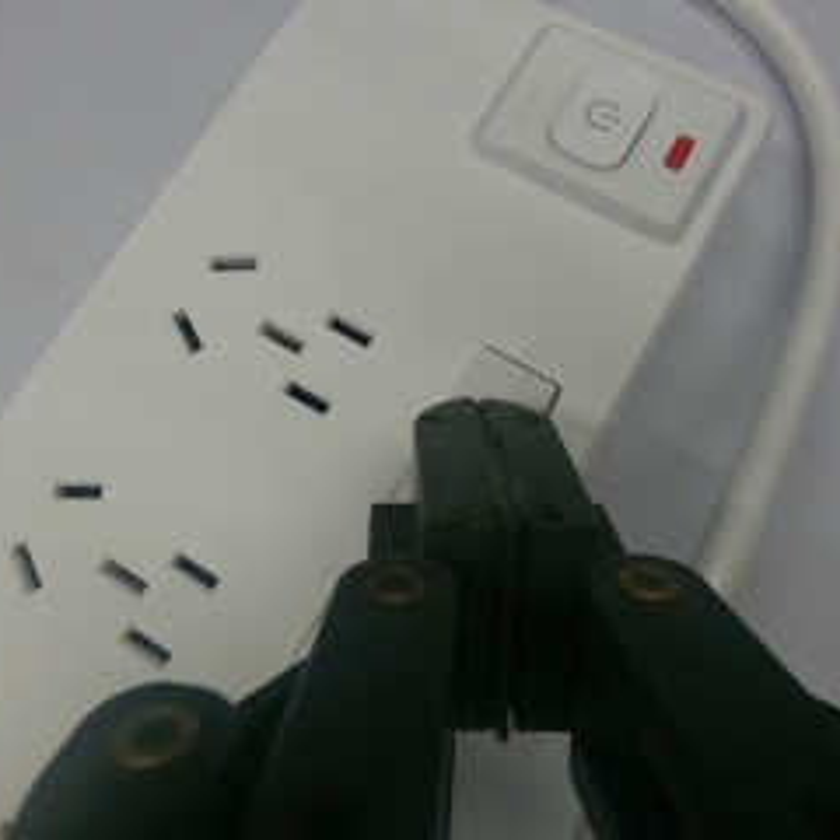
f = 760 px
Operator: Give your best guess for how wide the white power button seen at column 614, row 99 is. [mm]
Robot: approx. 13 mm
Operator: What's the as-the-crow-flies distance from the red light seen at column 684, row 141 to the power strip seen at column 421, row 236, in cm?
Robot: approx. 4.5 cm
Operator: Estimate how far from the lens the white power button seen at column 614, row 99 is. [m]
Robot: approx. 0.124 m
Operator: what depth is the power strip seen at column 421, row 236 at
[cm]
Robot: approx. 12.3 cm
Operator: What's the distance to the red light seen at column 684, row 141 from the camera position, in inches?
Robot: approx. 4.8 in
